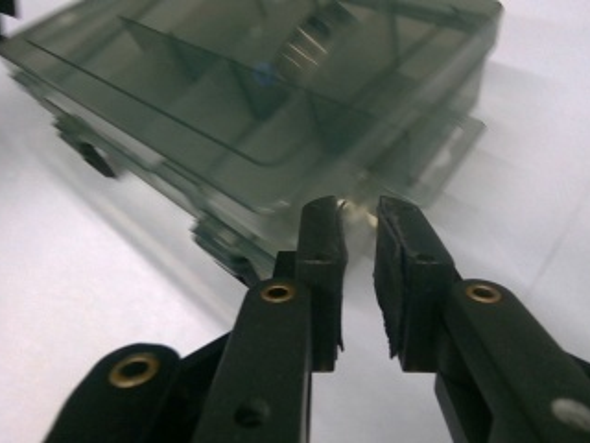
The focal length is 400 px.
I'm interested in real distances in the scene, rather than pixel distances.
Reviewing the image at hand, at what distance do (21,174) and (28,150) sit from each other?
0.064 ft

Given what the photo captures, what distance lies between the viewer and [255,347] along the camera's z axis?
0.060 m

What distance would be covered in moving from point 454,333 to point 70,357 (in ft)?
0.569

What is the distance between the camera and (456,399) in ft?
0.212

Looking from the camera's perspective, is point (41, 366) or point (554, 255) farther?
point (41, 366)

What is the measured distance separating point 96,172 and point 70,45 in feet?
0.226

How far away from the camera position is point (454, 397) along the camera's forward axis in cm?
6.5

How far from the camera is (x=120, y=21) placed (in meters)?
0.232

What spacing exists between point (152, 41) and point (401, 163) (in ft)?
0.510

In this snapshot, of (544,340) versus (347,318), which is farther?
(347,318)

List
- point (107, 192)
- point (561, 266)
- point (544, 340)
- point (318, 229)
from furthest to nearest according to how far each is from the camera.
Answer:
point (107, 192)
point (561, 266)
point (318, 229)
point (544, 340)

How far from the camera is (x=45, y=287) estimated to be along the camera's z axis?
8.06 inches

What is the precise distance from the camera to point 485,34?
0.146 m

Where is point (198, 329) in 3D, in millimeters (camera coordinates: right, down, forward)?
(-40, 45, 169)

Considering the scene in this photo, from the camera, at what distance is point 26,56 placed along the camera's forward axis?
22.1 cm

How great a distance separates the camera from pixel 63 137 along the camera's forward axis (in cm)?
21.1

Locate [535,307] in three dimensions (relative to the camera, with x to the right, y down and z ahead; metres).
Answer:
(0.085, 0.030, 0.135)

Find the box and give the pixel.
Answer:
(257, 93)
